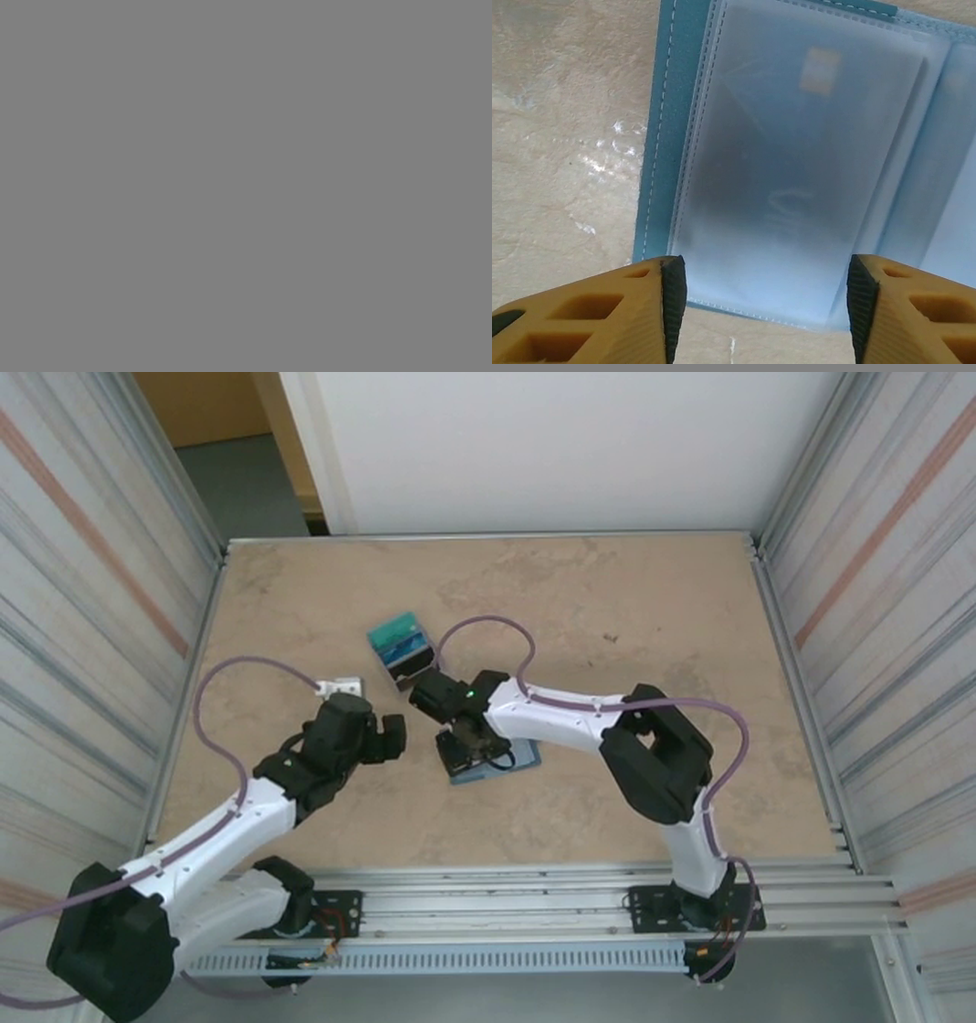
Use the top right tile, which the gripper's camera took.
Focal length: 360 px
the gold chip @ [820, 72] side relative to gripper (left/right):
Right.
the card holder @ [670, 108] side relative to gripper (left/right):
Left.
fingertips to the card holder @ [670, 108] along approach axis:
2.5 centimetres.
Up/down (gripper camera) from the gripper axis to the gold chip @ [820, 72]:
Up.
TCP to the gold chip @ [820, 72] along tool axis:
2.4 centimetres.
